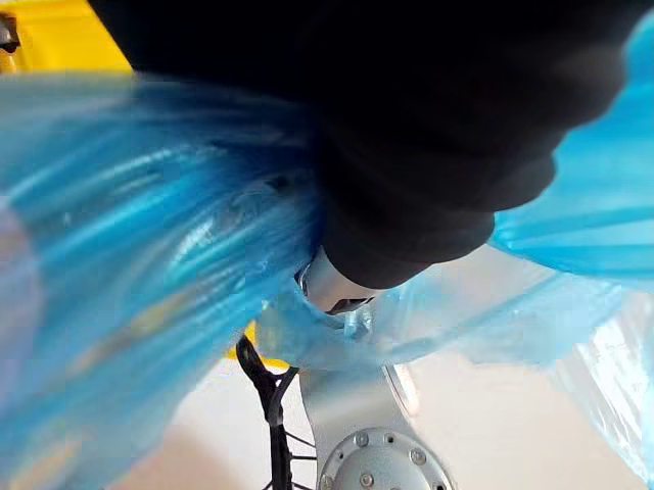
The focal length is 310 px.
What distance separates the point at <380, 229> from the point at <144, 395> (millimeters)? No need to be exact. 144
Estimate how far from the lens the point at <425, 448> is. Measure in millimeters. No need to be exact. 206
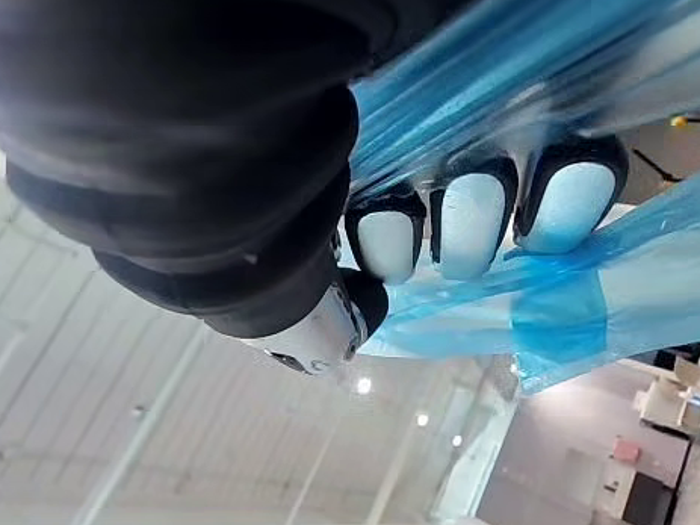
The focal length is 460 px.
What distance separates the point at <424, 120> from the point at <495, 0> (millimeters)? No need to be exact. 26
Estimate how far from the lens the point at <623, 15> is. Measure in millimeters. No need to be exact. 64
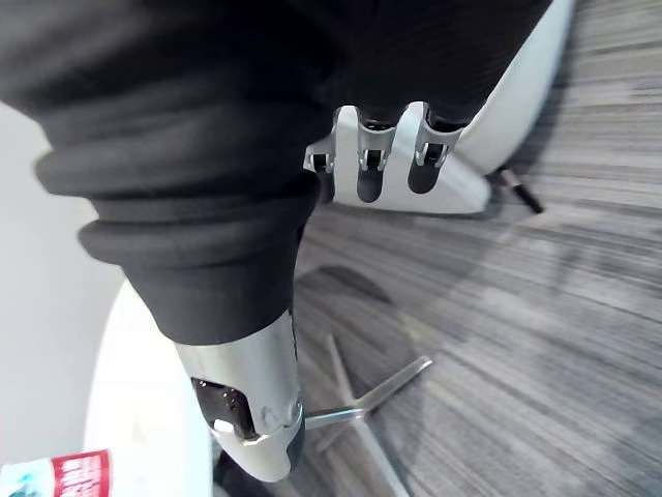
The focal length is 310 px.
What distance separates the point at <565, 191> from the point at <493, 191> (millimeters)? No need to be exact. 119
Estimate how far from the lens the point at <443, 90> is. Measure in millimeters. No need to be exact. 85
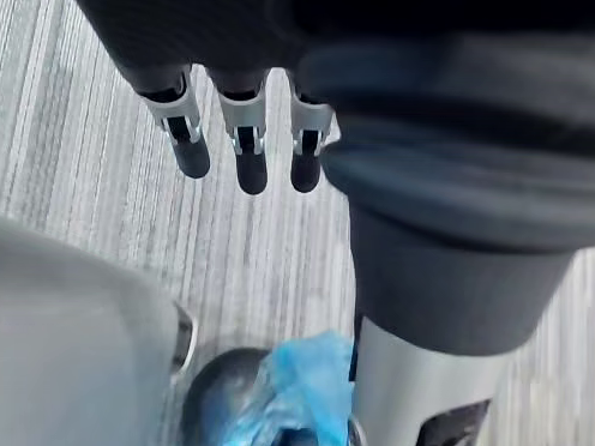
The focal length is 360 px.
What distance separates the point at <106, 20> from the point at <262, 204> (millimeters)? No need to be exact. 445
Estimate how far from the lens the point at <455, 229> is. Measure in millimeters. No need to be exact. 51
